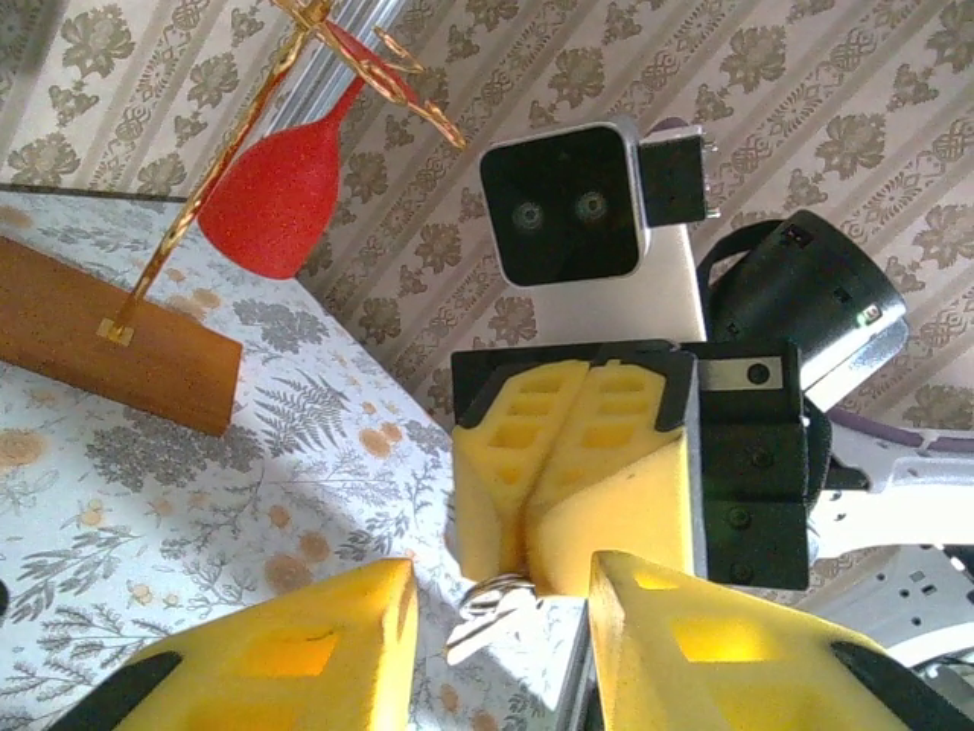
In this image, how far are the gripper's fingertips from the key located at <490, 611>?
Around 1 centimetre.
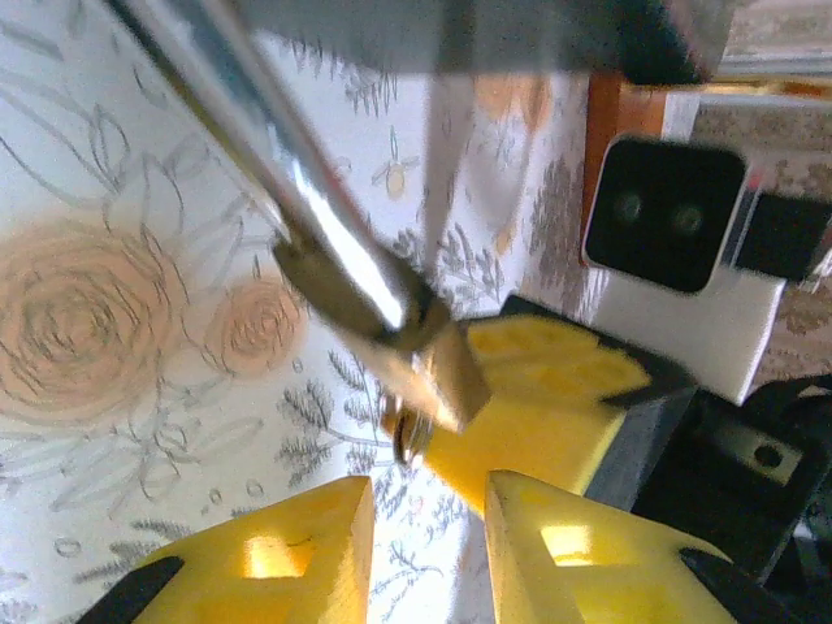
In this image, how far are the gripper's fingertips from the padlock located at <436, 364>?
Around 4 centimetres.
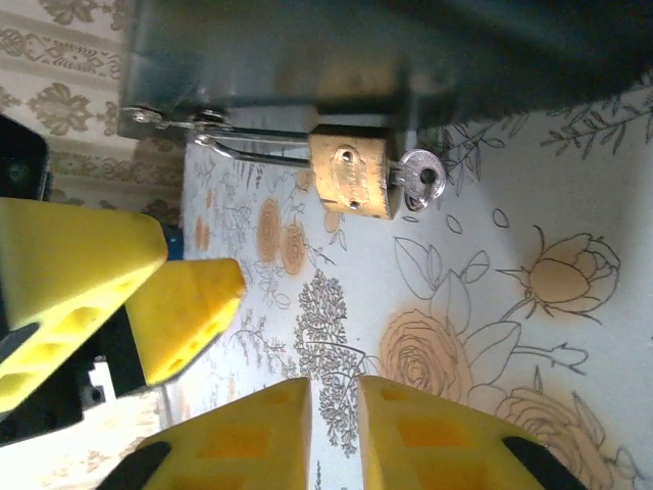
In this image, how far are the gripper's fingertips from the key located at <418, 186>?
Around 7 centimetres.
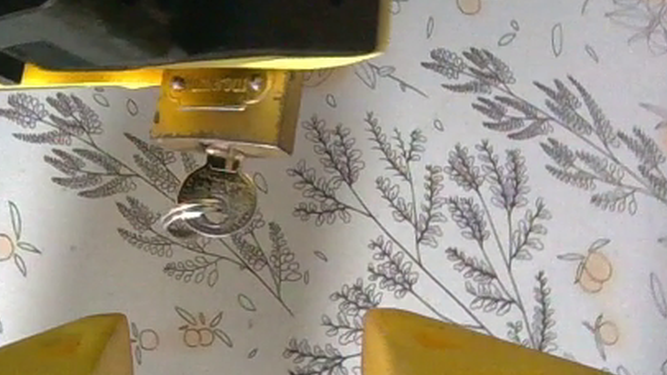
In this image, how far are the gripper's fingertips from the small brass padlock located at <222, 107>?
Around 4 centimetres.
